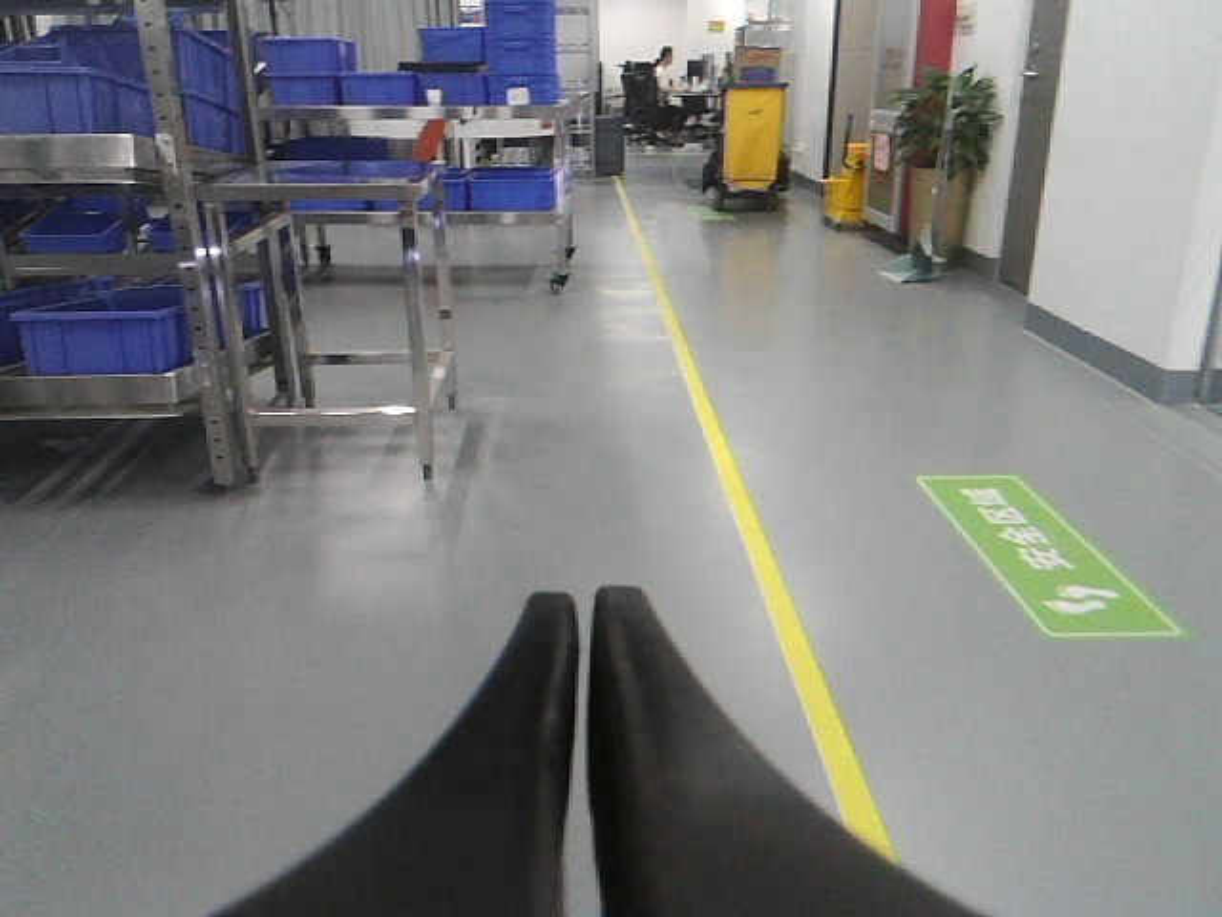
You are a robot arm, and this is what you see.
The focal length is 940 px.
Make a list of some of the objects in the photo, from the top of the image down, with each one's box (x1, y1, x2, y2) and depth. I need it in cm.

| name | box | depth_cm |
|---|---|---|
| blue plastic crate | [0, 63, 147, 134] | 203.9 |
| metal table | [199, 160, 456, 480] | 298.1 |
| blue plastic crate | [11, 285, 191, 376] | 222.8 |

